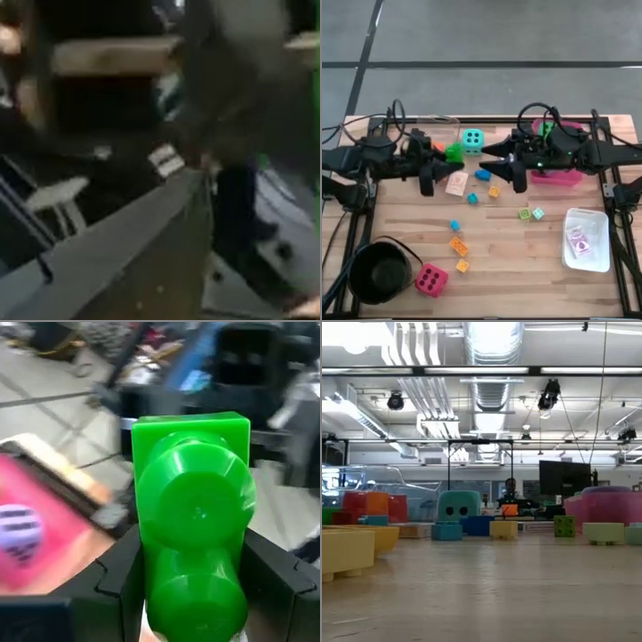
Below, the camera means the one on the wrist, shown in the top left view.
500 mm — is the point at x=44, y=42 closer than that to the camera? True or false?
True
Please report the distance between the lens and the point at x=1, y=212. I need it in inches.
Around 23.9 in.
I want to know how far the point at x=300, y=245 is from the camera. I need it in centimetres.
I'd estimate 269.5 cm.
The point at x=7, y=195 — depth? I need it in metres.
Roughly 0.616 m.
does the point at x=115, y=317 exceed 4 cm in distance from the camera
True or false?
True
